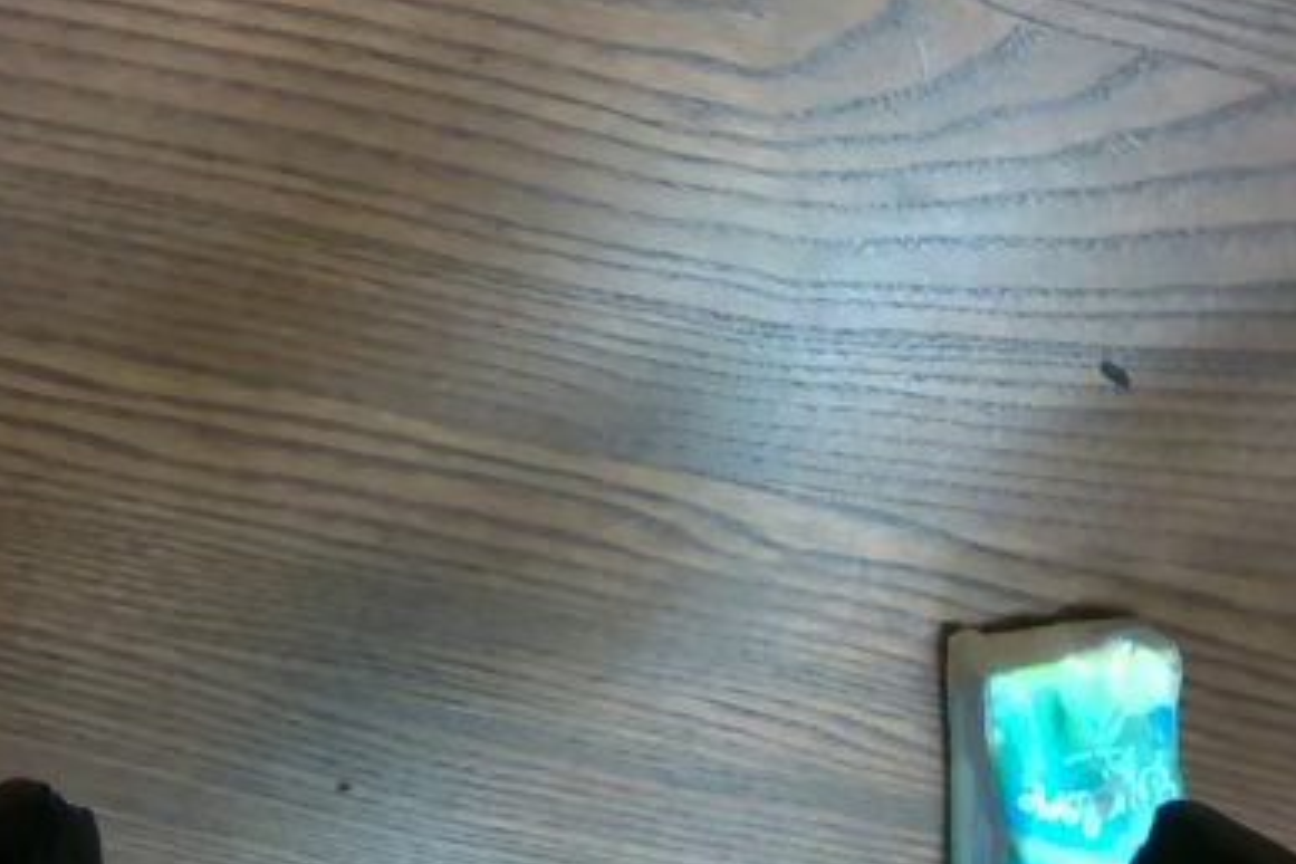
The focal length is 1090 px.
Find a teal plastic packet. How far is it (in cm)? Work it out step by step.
Position in the image: (1059, 691)
Edge pixels: (951, 785), (1178, 781)
Span in pixels = sqrt((1178 - 951)**2 + (785 - 781)**2) = 227 px
Actual span ~ 5.1 cm
Distance = focal length * actual span / span in pixels = 1090 * 5.1 / 227 = 24.5 cm
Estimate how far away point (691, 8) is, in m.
0.252
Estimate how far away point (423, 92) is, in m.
0.253
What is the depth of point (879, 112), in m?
0.257
